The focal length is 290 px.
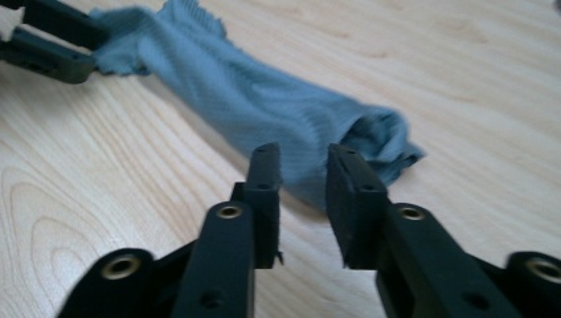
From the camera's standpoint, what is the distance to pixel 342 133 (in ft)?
0.47

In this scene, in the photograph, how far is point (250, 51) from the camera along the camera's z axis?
210 mm

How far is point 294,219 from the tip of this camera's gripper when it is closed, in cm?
3.7

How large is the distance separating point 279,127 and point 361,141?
48mm

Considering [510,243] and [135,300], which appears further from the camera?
[510,243]

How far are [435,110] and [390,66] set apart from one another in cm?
4.4

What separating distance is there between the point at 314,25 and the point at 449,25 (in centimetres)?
10.4

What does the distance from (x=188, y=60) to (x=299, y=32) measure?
92mm

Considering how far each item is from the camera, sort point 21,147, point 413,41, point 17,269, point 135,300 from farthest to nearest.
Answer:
point 413,41
point 21,147
point 17,269
point 135,300

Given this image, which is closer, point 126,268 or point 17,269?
point 126,268

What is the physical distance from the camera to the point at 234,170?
15.8 cm

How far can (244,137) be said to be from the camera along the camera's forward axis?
0.16 metres

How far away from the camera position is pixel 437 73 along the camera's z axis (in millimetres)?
194

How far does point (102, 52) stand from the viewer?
0.20m

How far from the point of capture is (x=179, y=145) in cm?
16.8

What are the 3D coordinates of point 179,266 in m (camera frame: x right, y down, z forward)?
(-0.023, 0.024, 0.065)

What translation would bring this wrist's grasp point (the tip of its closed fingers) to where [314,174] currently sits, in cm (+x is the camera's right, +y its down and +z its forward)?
(0.7, -0.2, 1.9)

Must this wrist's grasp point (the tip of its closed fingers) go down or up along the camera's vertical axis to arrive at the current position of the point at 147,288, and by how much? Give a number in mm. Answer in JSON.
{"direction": "down", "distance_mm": 16}

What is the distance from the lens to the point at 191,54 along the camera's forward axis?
0.17 m

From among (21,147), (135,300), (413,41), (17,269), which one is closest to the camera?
(135,300)

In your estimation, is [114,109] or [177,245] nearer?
[177,245]

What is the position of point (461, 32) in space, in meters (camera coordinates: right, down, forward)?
(0.138, -0.096, 0.216)

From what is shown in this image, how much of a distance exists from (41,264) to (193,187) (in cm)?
7.8

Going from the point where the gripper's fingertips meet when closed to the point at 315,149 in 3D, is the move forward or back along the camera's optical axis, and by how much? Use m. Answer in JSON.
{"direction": "forward", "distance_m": 0.025}

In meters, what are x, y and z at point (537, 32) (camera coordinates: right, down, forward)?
(0.193, -0.095, 0.213)

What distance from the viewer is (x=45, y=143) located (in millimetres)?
172

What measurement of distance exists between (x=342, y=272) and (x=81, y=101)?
0.632ft
